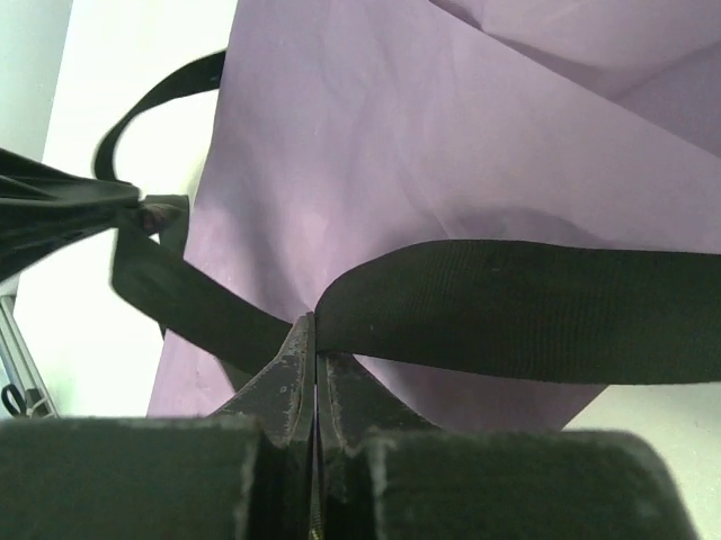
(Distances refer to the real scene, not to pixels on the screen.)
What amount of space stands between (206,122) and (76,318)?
27.4 cm

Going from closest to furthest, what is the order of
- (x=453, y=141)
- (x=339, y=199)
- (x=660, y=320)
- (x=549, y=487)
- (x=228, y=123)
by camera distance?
(x=549, y=487) < (x=660, y=320) < (x=453, y=141) < (x=339, y=199) < (x=228, y=123)

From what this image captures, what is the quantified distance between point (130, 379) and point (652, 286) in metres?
0.365

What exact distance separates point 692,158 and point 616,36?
0.129 feet

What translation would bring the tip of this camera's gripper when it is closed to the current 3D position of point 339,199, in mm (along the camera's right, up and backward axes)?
(5, 44, -41)

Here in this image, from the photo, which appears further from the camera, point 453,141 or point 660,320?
point 453,141

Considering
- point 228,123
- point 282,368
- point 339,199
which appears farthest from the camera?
point 228,123

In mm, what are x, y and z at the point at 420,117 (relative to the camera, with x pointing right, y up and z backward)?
(20, 52, -167)

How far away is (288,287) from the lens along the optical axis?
20.4cm

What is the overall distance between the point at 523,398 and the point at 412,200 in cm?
7.3

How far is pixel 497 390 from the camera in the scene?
158 mm

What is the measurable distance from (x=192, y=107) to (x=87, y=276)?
0.721 feet

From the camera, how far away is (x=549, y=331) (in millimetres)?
130

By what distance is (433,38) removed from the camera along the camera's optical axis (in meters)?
0.164

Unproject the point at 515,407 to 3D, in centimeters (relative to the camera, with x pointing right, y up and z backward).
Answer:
(4.8, -4.3, -15.7)

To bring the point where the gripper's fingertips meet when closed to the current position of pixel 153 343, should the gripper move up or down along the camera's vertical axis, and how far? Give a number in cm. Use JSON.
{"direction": "down", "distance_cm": 3.8}

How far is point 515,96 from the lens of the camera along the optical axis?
0.489 ft

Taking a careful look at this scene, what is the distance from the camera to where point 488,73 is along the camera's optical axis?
6.02 inches

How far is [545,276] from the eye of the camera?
131 mm

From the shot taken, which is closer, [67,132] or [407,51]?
[407,51]

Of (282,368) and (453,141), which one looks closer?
(282,368)

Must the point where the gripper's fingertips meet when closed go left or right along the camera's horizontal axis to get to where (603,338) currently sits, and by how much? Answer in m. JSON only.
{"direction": "right", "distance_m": 0.075}

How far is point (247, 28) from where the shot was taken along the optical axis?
229 millimetres

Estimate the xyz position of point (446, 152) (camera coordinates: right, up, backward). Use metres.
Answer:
(0.028, 0.038, -0.161)

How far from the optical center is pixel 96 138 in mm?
453

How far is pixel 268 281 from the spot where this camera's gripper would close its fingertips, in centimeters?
7.1

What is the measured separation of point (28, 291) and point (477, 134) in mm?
621
